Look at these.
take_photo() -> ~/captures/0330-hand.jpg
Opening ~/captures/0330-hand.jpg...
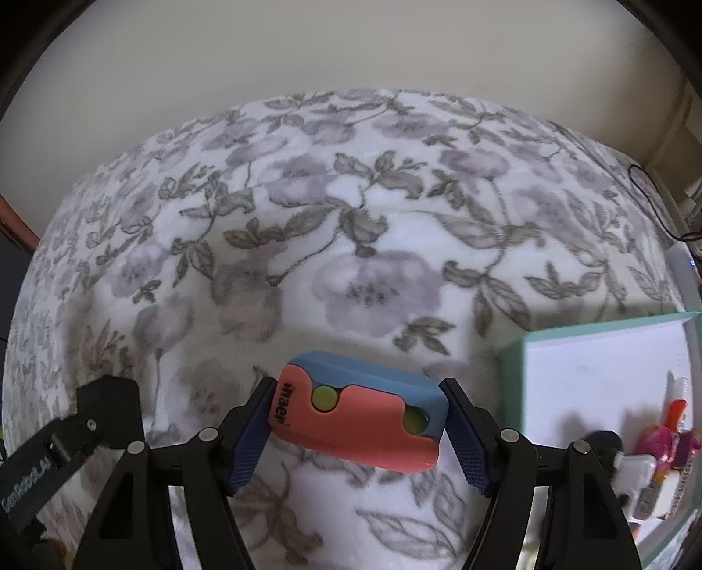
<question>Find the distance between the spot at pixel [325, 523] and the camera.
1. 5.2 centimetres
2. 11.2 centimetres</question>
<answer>2</answer>
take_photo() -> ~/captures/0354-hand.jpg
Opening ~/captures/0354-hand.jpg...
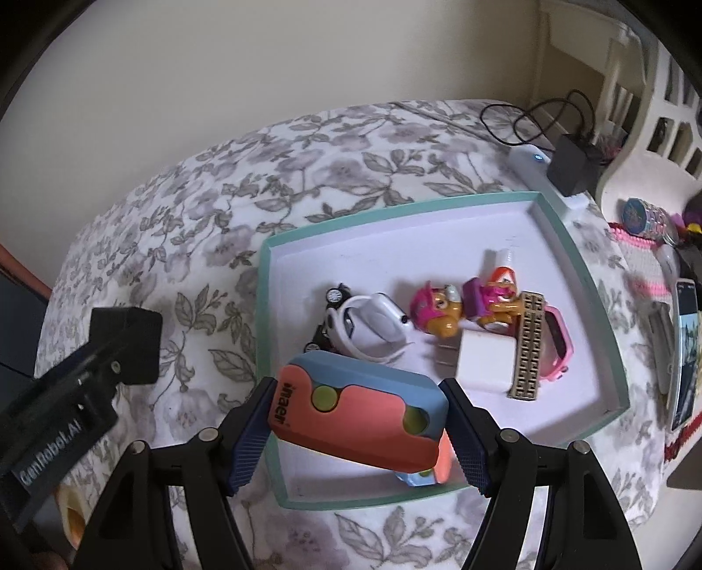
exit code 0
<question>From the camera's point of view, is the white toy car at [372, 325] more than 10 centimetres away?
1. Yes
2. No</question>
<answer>1</answer>
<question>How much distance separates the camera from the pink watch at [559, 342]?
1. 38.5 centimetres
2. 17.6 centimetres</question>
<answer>2</answer>
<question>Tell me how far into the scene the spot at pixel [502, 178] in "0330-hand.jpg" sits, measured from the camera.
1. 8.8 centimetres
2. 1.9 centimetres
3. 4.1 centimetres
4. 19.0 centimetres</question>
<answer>4</answer>
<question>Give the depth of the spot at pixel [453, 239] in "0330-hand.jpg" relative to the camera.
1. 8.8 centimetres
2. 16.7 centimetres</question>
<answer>2</answer>
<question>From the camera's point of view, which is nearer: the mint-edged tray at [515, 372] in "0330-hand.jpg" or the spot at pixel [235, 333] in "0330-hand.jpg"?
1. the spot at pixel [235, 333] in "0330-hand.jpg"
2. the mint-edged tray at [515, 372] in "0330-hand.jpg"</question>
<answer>2</answer>
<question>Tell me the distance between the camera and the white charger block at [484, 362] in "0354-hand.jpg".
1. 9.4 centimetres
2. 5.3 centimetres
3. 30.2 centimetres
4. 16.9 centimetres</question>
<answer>4</answer>
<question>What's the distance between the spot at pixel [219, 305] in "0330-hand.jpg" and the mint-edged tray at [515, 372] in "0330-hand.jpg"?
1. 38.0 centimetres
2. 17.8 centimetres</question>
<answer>2</answer>
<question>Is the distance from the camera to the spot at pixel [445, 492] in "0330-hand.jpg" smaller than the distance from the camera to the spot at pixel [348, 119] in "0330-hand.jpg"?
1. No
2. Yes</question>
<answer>2</answer>
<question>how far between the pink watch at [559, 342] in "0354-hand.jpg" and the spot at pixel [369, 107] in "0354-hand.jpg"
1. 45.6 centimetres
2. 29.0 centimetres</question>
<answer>1</answer>
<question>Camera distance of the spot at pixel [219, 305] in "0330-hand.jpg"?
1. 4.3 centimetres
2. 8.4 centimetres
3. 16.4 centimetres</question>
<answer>3</answer>
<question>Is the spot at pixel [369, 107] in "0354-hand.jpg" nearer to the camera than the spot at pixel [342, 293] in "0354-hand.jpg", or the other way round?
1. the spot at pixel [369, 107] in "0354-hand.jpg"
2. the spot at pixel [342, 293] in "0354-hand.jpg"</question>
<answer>2</answer>
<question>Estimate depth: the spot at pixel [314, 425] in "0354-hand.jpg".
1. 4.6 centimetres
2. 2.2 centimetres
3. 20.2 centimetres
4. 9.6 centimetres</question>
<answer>4</answer>
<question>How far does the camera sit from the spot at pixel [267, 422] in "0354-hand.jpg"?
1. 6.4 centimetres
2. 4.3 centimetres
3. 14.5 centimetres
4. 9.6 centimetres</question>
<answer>4</answer>
